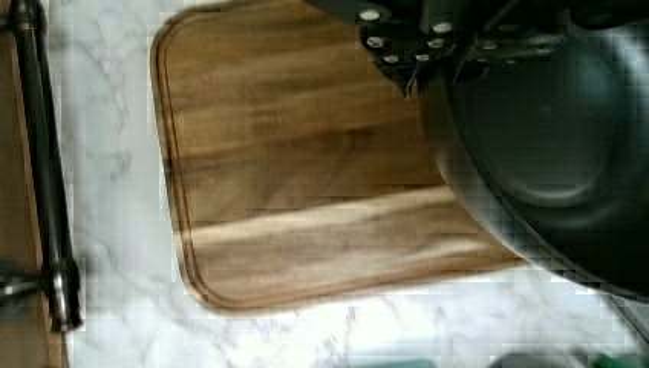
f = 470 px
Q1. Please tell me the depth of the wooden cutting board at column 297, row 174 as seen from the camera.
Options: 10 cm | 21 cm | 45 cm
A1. 45 cm

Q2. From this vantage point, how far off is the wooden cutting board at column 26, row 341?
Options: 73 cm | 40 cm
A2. 40 cm

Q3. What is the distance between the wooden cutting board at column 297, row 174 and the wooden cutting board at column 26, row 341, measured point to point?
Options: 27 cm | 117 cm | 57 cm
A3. 27 cm

